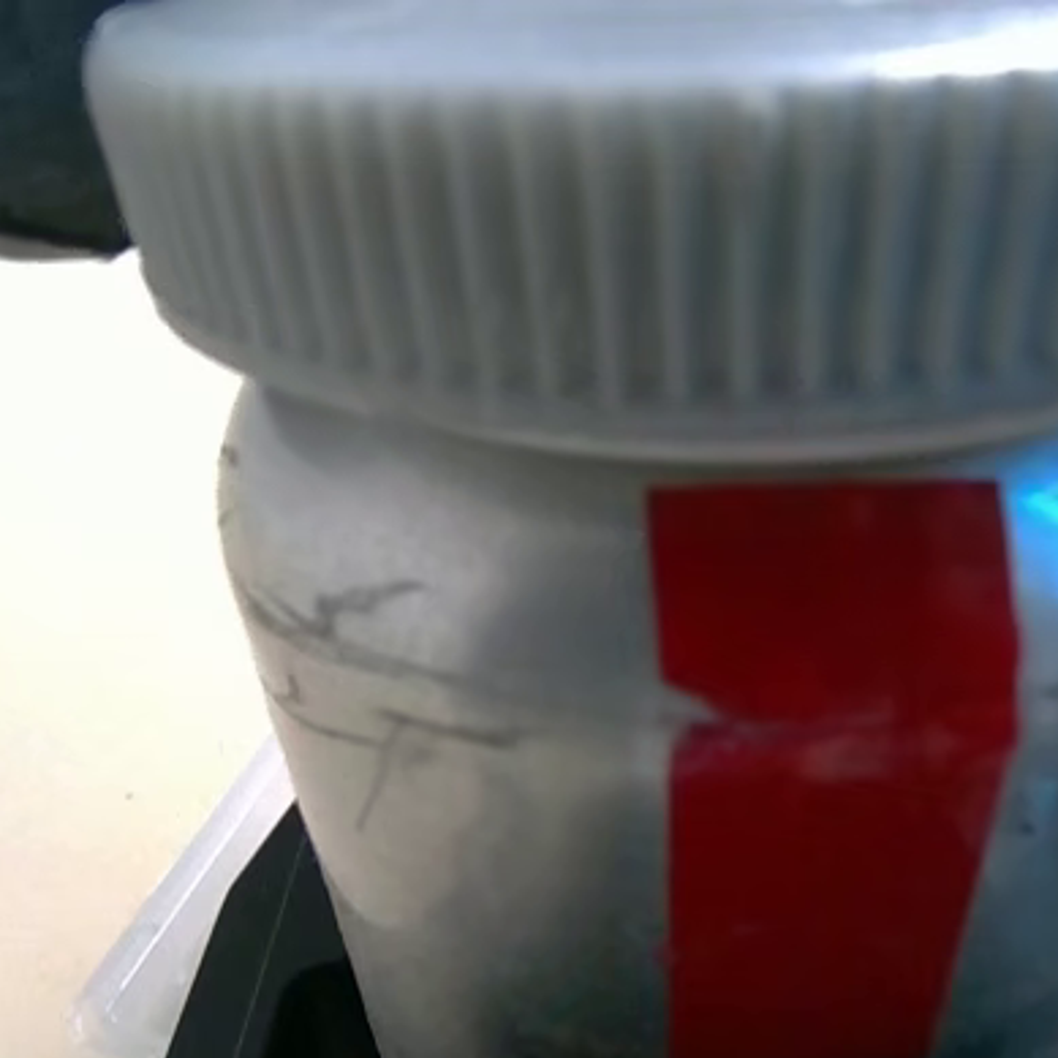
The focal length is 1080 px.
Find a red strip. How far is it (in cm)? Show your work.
Location: (836, 618)
Opposite edges: (674, 787), (1003, 778)
Size in the image = sqrt((1003 - 674)^2 + (787 - 778)^2) = 329 px
Real size ≈ 1.7 cm
Distance = focal length * real size / size in the image = 1080 * 1.7 / 329 = 5.6 cm
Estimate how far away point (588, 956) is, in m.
0.063
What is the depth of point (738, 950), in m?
0.061
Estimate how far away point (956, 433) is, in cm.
5.1
